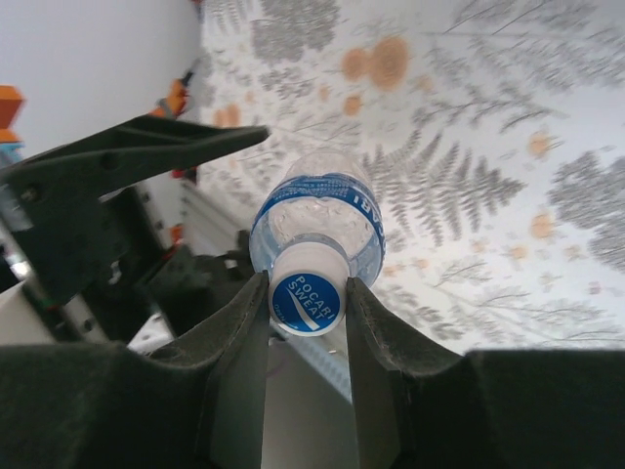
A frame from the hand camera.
What distance is pixel (575, 220) from the camera at, in millimetres? Just the number.
262

i need the depth for pixel (190, 39)
Give it in millimetres. Just the number.
644

Quick one: depth of pixel (111, 51), in millimetres? Just the number.
573

Estimate the camera's range to pixel (581, 320). Give it in millimetres. Just the number.
270

